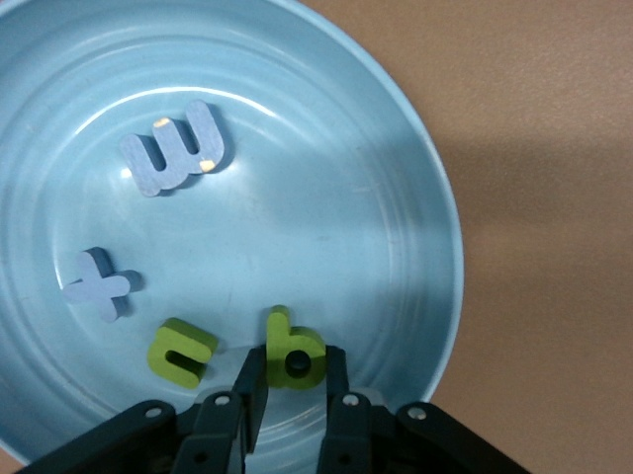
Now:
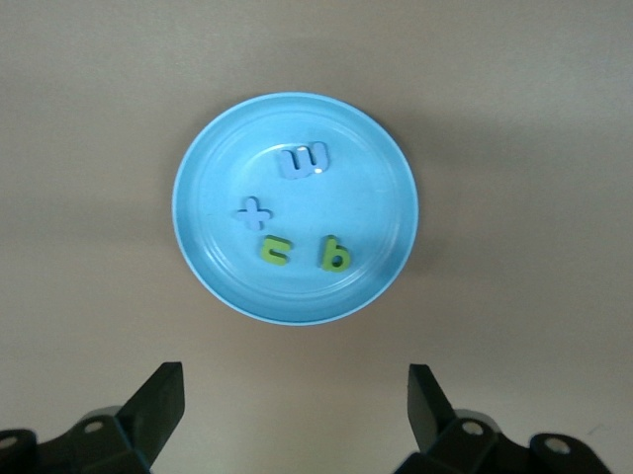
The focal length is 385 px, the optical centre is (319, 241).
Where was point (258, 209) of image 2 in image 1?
[107, 274]
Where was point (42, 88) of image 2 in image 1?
out of view
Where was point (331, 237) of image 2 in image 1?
[277, 310]
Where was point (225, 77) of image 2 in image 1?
out of view
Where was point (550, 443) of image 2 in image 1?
on the gripper
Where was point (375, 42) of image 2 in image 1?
out of view
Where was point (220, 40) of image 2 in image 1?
out of view
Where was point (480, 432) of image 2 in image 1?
on the gripper
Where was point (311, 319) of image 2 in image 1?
out of view
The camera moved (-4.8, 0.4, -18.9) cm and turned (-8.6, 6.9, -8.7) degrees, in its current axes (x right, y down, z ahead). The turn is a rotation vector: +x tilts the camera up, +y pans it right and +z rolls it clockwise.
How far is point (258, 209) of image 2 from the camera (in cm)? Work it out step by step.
Match in image 1: (107, 274)
Lens distortion: small
Without the rotation = (107, 274) rotated by (8.6, -6.9, 8.7) degrees = (43, 178)
Disparity in x = 43 - 258 = -215 px
Pixels from centre = 43 - 319 = -276 px
Depth = (focal length · move right - pixels from centre · move ahead) / disparity = (385 · (-4.8) - (-276) · (-18.9)) / (-215) = (-1848 - 5216.4) / (-215) = -7064.4 / (-215) = 32.9 cm
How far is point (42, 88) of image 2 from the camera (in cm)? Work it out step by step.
Match in image 1: out of view, so can't triangulate
Estimated depth ≈ 29.9 cm
